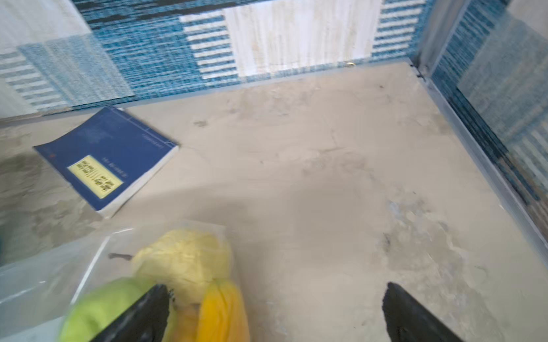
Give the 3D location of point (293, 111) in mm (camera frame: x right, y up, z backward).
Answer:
(32, 91, -364)

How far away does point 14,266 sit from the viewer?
0.913ft

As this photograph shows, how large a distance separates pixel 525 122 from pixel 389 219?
0.706 feet

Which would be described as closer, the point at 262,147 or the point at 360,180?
the point at 360,180

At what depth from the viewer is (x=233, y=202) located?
0.291 metres

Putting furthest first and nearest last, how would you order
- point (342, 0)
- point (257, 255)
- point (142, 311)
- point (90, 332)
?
point (342, 0) > point (257, 255) > point (90, 332) > point (142, 311)

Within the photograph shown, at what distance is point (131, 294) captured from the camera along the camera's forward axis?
156mm

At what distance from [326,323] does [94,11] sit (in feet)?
1.631

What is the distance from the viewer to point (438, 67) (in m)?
0.414

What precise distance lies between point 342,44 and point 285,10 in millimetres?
119

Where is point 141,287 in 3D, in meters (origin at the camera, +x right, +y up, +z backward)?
(-0.097, -0.080, -0.164)

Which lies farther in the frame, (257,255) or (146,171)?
(146,171)

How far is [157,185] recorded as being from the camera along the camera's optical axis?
317 millimetres

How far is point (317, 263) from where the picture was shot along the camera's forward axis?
24.3cm

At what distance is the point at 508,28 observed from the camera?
284mm

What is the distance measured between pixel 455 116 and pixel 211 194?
1.378 feet

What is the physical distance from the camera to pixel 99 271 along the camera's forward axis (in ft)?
0.865

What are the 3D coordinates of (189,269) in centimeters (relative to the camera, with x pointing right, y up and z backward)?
(-7.4, -8.1, -19.6)

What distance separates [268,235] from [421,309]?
0.199m

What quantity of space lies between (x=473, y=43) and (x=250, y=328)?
478mm

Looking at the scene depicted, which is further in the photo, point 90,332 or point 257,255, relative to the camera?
point 257,255

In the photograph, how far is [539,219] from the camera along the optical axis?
0.867ft

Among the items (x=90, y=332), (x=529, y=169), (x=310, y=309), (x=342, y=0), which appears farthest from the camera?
(x=342, y=0)
